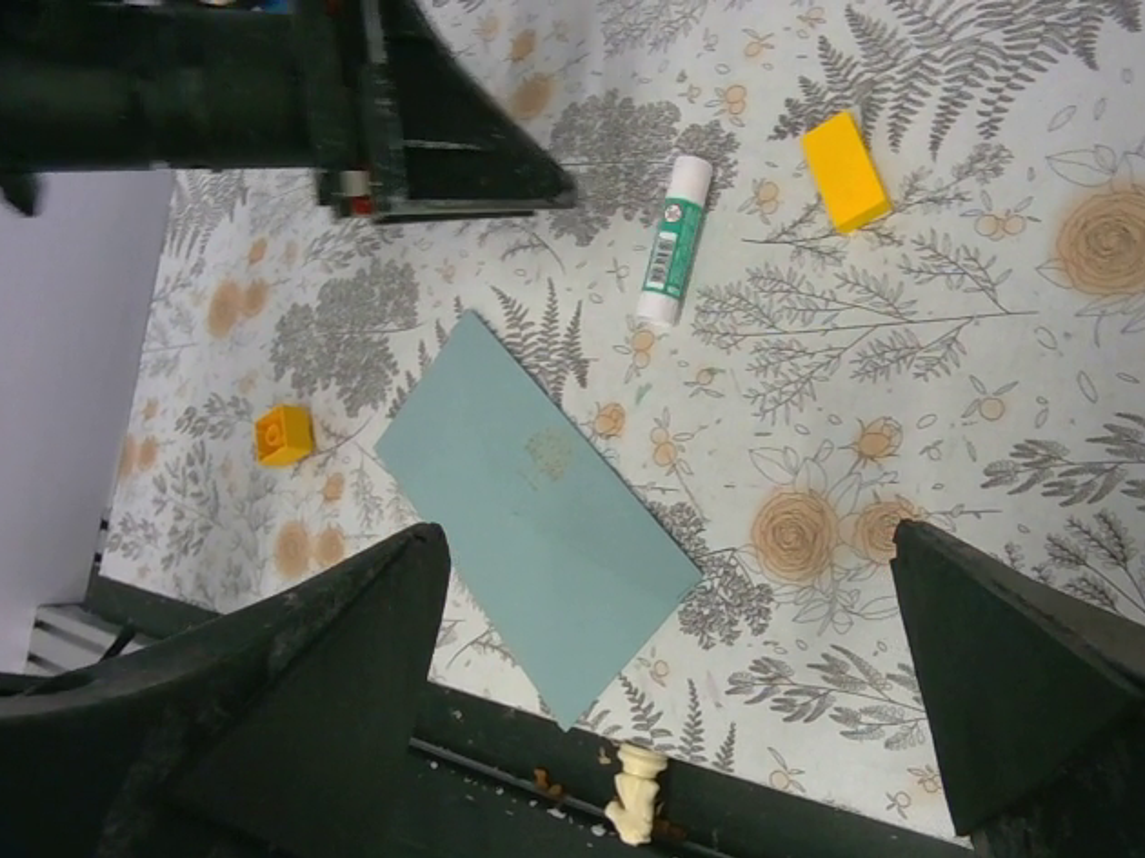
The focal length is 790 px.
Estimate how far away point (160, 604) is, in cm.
60.4
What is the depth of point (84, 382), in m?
0.719
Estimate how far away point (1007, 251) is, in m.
0.317
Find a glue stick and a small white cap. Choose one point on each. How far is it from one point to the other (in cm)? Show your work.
Glue stick: pixel (673, 253), depth ~ 38.4 cm
Small white cap: pixel (657, 309), depth ~ 38.9 cm
Offset in the image plane ~ 2.8 cm
Depth offset = 38.9 - 38.4 = 0.5 cm
Straight-line distance = sqrt(offset in the image plane**2 + depth offset**2) = sqrt(2.8**2 + 0.5**2) = 2.8 cm
